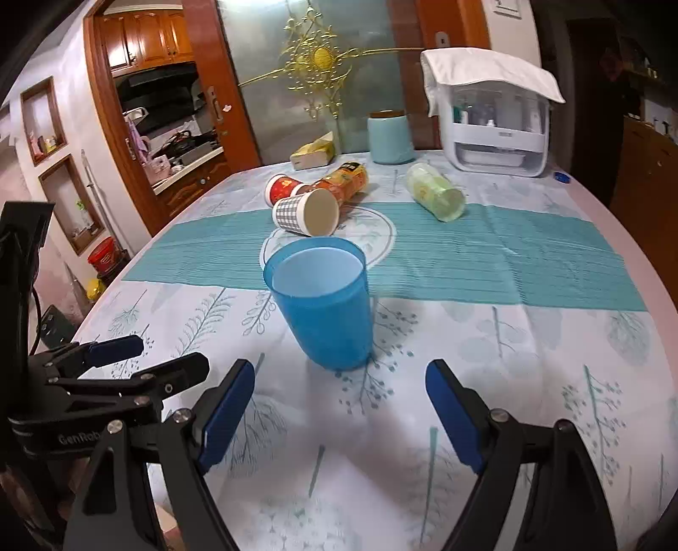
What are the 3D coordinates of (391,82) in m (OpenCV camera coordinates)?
(0.151, -0.609, 0.563)

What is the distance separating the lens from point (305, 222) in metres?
0.336

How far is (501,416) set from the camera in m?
0.072

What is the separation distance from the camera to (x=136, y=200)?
3.298ft

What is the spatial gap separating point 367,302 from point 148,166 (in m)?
1.635

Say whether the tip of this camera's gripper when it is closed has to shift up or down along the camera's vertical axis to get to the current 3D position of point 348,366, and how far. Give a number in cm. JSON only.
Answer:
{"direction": "down", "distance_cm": 2.6}

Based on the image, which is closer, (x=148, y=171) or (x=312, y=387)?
(x=312, y=387)

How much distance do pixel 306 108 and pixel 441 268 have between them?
711 mm

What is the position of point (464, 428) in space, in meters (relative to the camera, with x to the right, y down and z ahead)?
(0.044, 0.048, 0.075)

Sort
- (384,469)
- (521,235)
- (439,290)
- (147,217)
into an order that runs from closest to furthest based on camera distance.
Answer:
(384,469) < (439,290) < (521,235) < (147,217)

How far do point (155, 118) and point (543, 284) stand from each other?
2.439 metres

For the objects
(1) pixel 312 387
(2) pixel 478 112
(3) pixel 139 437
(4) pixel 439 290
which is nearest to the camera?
(3) pixel 139 437

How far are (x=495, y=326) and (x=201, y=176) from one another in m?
1.856

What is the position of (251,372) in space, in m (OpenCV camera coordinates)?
(-0.042, 0.038, 0.114)

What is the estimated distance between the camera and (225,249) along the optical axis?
0.412 meters

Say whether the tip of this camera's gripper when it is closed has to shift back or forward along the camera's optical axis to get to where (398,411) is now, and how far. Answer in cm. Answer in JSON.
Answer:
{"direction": "forward", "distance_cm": 5.4}

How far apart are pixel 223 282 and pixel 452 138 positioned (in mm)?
521

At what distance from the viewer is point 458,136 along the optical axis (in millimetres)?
429

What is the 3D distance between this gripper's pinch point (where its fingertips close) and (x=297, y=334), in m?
0.065

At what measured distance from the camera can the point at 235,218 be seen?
505 millimetres

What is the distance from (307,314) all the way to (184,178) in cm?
168.7

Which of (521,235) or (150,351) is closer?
(150,351)

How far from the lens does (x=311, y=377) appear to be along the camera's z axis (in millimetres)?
219

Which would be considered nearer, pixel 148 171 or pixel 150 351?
pixel 150 351

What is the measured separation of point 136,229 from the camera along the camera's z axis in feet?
3.908

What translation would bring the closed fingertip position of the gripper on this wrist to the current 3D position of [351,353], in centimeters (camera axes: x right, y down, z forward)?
(0.8, 1.1, 6.8)

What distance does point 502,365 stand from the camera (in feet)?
0.616
